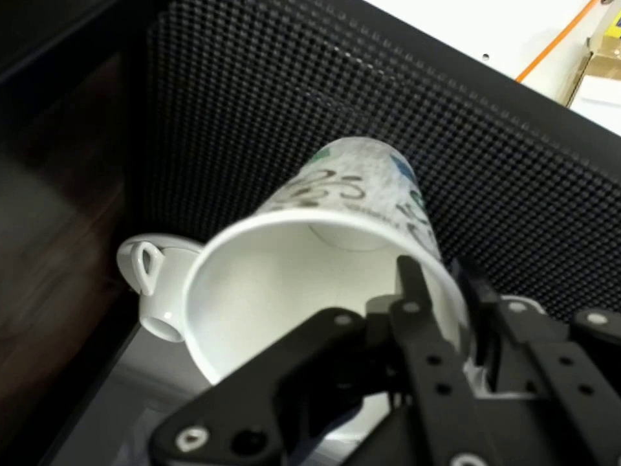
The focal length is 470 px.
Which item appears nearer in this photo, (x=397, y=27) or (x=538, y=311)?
(x=538, y=311)

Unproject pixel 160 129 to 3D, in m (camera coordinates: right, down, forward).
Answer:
(-0.081, -0.056, 0.265)

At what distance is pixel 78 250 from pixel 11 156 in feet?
0.379

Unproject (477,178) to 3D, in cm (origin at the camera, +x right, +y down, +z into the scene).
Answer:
(8.0, -2.6, 22.3)

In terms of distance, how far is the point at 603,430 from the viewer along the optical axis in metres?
0.072

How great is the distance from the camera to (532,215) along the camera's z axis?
9.02 inches

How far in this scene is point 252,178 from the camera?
0.885ft

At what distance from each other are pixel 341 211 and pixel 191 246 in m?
0.202

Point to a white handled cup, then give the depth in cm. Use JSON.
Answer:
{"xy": [169, 283], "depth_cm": 33.3}

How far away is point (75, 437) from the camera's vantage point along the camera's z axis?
0.392 m

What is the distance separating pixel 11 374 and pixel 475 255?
0.288 meters

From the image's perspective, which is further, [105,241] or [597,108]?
[597,108]

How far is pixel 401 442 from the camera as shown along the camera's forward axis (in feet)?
0.271

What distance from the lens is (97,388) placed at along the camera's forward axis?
40.8cm

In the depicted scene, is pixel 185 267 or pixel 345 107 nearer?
pixel 345 107

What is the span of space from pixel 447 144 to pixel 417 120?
0.018 meters

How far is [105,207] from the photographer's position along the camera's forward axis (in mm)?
314

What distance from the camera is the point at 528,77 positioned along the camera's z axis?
31.94 inches
